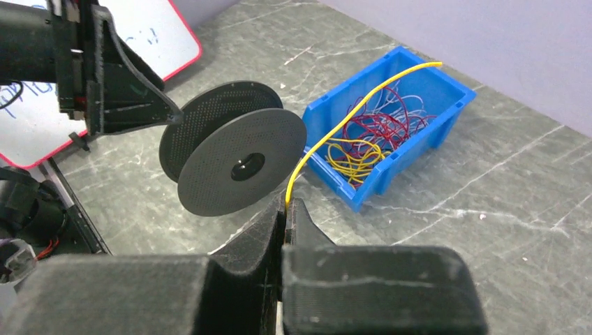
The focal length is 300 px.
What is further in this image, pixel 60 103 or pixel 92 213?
pixel 92 213

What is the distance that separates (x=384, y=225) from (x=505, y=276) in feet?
0.579

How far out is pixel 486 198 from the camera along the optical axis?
47.9cm

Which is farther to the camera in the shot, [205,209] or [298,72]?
[298,72]

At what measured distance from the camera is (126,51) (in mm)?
316

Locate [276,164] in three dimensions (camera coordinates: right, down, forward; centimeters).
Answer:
(-3.8, -0.3, 46.0)

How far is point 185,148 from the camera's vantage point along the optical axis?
39.4cm

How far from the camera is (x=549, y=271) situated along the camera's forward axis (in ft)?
1.370

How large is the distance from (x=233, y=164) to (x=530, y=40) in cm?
51.9

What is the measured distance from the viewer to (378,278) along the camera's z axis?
32mm

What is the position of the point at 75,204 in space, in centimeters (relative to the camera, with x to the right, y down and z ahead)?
(-40.3, 6.8, 53.5)

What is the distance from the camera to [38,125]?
547mm

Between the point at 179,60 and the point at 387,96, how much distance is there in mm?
440

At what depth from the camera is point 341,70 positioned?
2.133ft

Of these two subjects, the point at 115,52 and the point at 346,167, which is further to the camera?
the point at 346,167

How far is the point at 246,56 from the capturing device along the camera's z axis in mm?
696

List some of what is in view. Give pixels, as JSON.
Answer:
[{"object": "thin yellow cable", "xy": [337, 129]}, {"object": "blue bin", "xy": [408, 160]}]

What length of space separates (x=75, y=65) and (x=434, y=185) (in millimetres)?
489
